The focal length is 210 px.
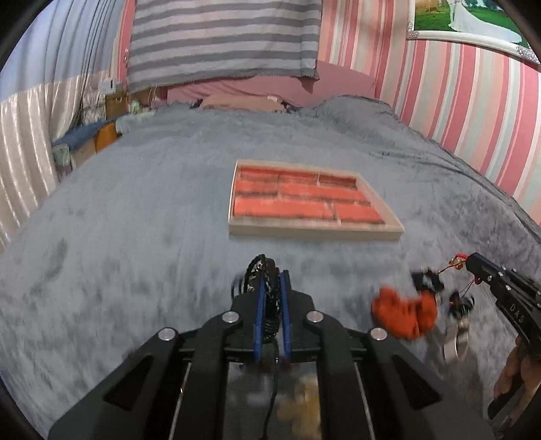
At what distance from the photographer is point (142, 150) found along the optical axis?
581 mm

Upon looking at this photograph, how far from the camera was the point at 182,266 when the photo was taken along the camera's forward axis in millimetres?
260

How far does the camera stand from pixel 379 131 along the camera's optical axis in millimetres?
928

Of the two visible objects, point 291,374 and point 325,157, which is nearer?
point 291,374

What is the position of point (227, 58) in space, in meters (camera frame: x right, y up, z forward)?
(-0.371, 1.391, 1.337)

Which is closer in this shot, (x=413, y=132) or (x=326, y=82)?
(x=413, y=132)

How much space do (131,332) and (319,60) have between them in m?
2.193

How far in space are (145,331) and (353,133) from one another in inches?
50.09

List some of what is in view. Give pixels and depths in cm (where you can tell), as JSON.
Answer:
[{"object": "bed", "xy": [135, 210], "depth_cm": 33.9}, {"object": "black bracelet", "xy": [259, 271]}]

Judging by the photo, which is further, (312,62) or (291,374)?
(312,62)

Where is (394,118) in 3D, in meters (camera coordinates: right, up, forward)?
(1.008, 0.848, 1.338)

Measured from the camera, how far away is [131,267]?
0.240 metres

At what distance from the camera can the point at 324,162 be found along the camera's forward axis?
25.78 inches

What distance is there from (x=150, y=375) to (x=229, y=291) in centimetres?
20.6

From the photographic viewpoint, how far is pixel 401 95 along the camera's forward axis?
4.347 ft

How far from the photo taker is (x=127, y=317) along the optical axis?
183 mm

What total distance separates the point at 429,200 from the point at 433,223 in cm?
12.3

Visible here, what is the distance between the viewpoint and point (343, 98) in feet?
4.927
